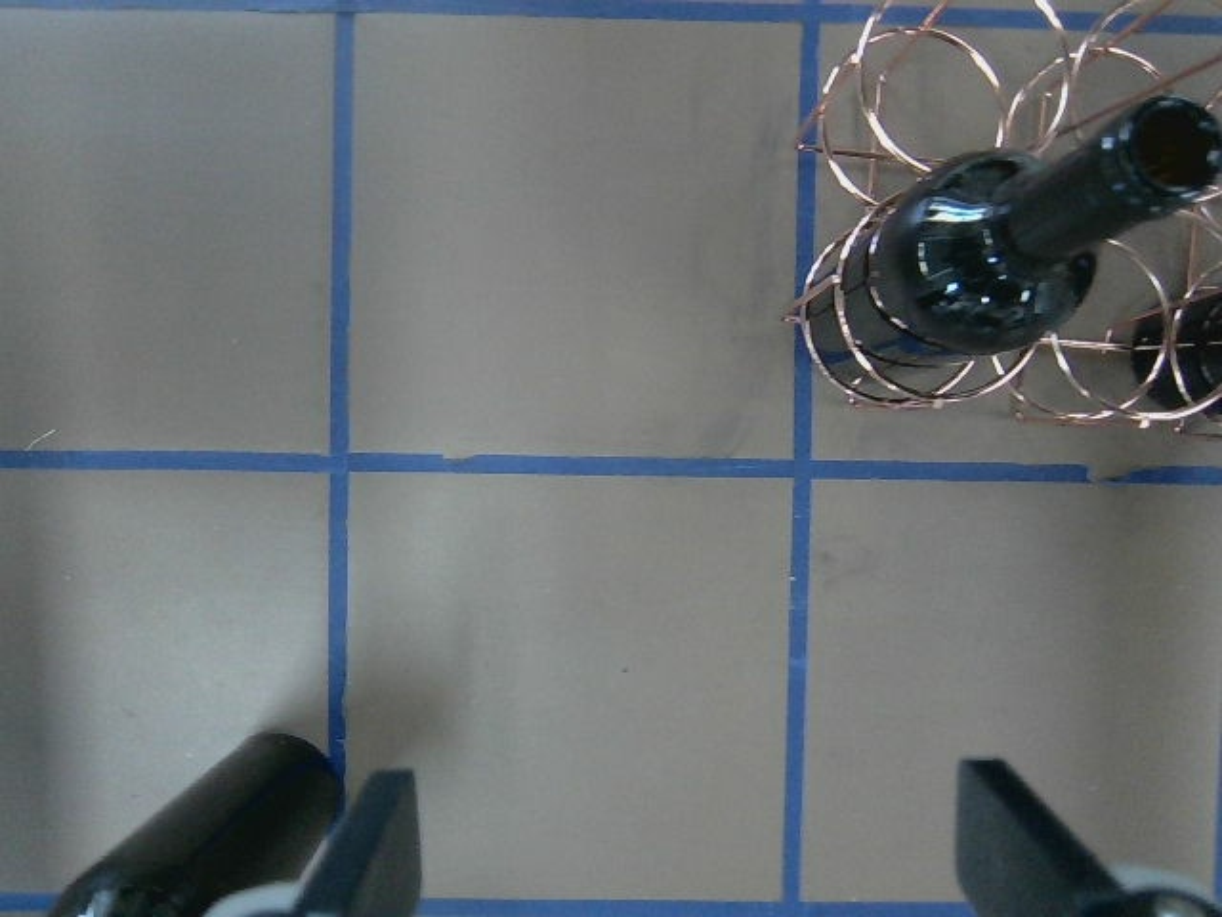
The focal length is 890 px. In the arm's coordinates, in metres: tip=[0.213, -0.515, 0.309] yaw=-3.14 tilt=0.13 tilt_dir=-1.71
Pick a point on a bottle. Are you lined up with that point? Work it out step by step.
Bottle: pixel (978, 262)
Where the gripper would land: (629, 579)
Error right in the image ≈ 0.111 m
Error up in the image ≈ 0.122 m
Image right, in the arm's axes = (cos(yaw), sin(yaw)) = (cos(-3.14), sin(-3.14)) = (-1.000, -0.002)
Image up, in the arm's axes = (-sin(yaw), cos(yaw)) = (0.002, -1.000)
Move = error right × image right + error up × image up = 0.111 × (-1.000, -0.002) + 0.122 × (0.002, -1.000) = (-0.111, -0.122) m
New position = tip + move = (0.213, -0.515) + (-0.111, -0.122) = (0.102, -0.637) m
Length of the move = √((-0.111)² + (-0.122)²) = 0.165 m
Lined up (within 0.02 m)? 0.165 ≥ 0.02, so no
